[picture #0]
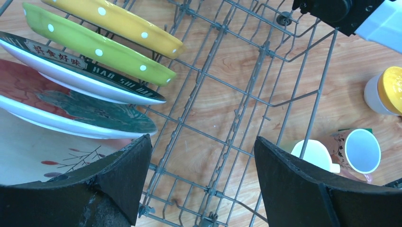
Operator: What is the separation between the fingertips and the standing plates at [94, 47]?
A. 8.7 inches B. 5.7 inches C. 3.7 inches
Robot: B
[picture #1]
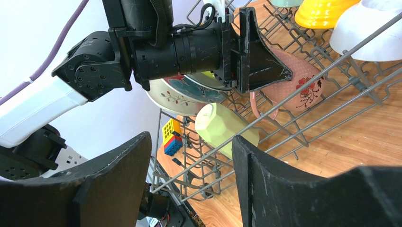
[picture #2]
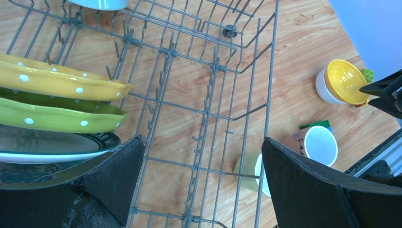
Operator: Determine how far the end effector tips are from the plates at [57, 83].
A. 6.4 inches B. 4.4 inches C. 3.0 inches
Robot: A
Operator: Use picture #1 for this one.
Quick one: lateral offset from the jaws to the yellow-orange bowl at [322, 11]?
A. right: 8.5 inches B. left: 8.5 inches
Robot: A
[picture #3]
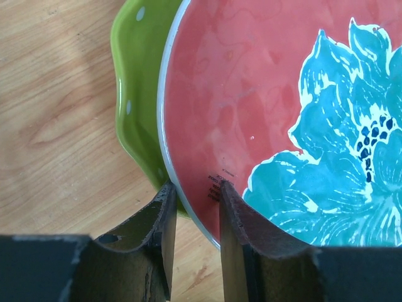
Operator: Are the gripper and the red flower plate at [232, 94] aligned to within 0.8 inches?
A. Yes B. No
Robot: B
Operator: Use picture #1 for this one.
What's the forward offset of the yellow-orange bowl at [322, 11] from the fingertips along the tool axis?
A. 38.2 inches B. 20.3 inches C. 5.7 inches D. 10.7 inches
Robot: D
